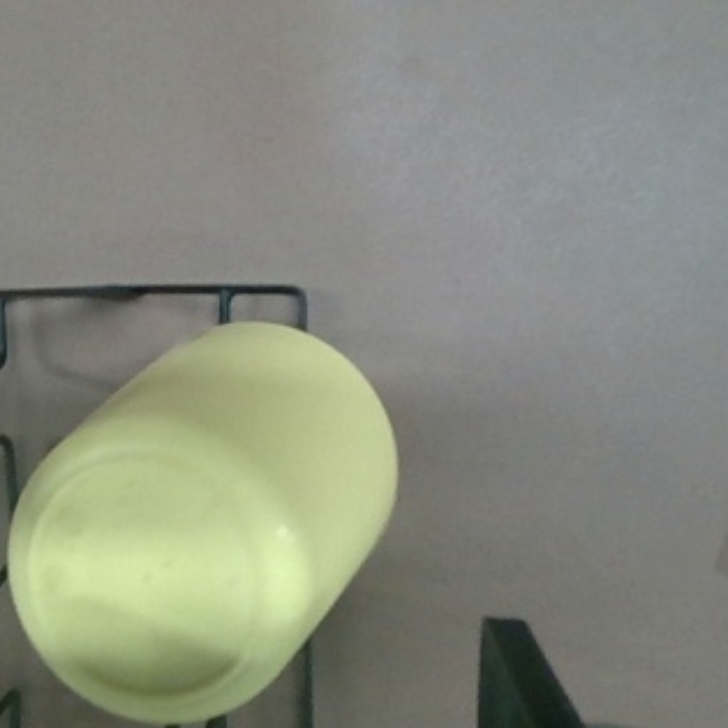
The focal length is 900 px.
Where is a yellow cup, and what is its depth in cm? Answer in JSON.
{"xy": [192, 528], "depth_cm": 14.0}
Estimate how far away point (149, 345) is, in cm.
31.1
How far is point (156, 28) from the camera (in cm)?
31.1
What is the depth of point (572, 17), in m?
0.297
